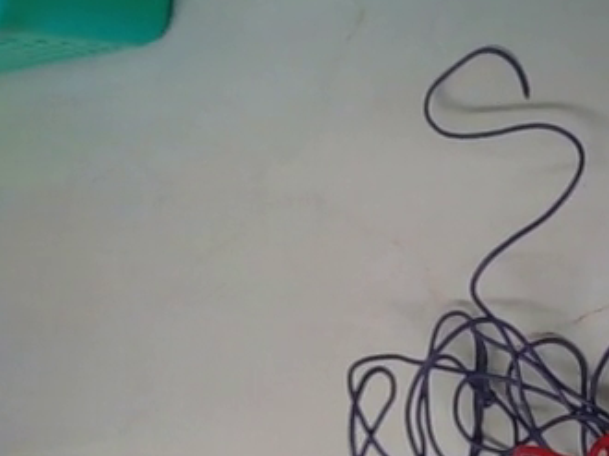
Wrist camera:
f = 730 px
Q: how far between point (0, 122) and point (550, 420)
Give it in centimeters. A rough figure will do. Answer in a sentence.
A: Point (0, 122) and point (550, 420) sit about 41 centimeters from each other.
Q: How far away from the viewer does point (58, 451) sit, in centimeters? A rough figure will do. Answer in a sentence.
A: Seen from the camera, point (58, 451) lies at a depth of 42 centimeters.
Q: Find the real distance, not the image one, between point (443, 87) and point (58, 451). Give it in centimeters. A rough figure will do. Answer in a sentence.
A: From point (443, 87) to point (58, 451) it is 30 centimeters.
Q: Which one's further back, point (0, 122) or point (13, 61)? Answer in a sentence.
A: Between point (13, 61) and point (0, 122), the one that lies farther from the camera is point (0, 122).
